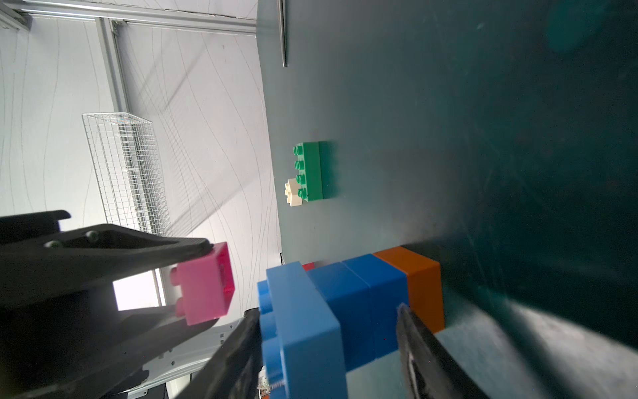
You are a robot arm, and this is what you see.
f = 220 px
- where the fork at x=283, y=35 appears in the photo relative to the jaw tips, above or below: above
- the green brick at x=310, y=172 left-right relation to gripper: left
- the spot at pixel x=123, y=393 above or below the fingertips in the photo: below
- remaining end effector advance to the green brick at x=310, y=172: 17.7 cm
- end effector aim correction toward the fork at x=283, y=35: left by 6.8 cm, up by 14.3 cm
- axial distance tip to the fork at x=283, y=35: 36.2 cm
